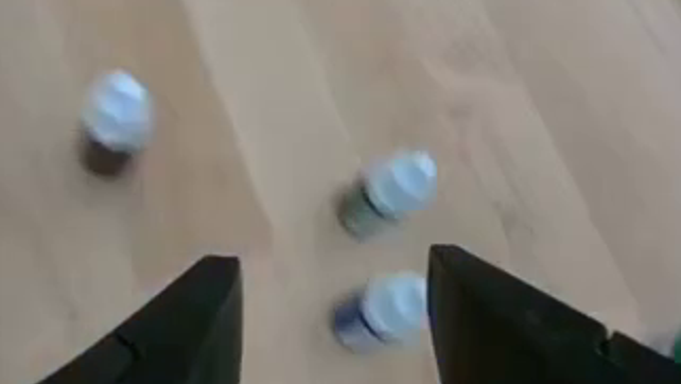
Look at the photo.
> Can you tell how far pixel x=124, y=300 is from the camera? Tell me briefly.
Around 20.2 centimeters.
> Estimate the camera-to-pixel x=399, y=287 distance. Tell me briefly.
The depth is 20.2 centimeters.
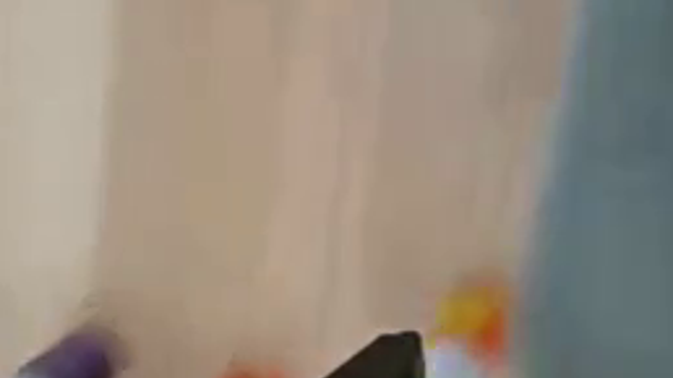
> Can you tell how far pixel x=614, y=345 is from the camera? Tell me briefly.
Around 19.2 centimeters.
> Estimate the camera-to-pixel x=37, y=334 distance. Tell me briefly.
The depth is 26.9 centimeters.
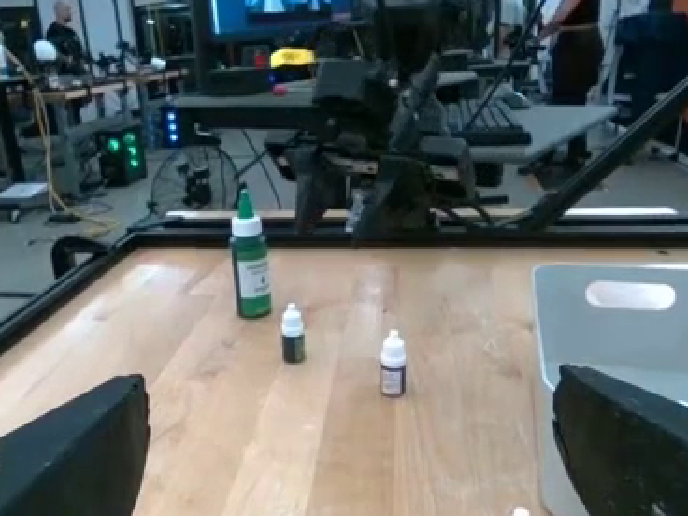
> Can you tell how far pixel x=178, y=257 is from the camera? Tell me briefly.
Around 75.7 centimeters.
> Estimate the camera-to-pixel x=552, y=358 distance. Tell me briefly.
The depth is 46.2 centimeters.
